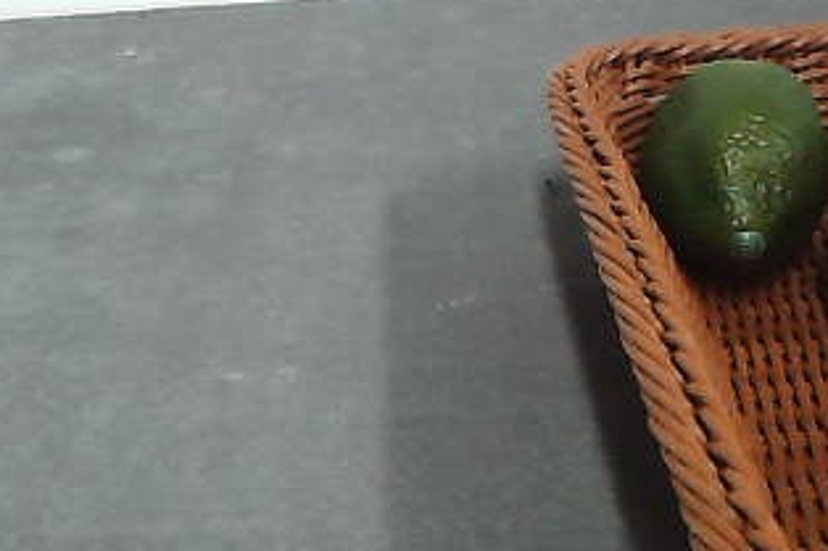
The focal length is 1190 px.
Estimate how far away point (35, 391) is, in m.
0.377
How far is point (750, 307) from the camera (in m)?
0.360
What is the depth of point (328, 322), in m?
0.399
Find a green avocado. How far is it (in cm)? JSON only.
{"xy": [734, 159], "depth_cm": 34.8}
